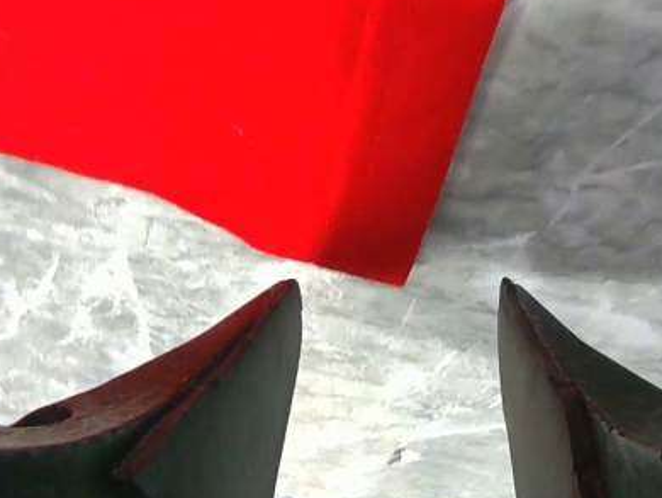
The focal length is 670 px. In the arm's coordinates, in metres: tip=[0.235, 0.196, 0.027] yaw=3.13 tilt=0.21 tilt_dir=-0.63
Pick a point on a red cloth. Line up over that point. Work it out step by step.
Red cloth: at (228, 12)
Going straight down, the gripper lands at: (410, 248)
Offset right in the picture ≈ -0.033 m
Offset up in the picture ≈ 0.059 m
Picture right, in the arm's axes = (cos(yaw), sin(yaw)) = (cos(3.13), sin(3.13)) = (-1.000, 0.012)
Picture up, in the arm's axes = (-sin(yaw), cos(yaw)) = (-0.012, -1.000)
Move = offset right · picture right + offset up · picture up = -0.033 · (-1.000, 0.012) + 0.059 · (-0.012, -1.000) = (0.032, -0.059) m
Goal = tip + move = (0.235, 0.196) + (0.032, -0.059) = (0.267, 0.137) m
Length of the move = √(0.032² + (-0.059)²) = 0.067 m
Lined up before moving (within 0.02 m)? 0.067 ≥ 0.02, so no
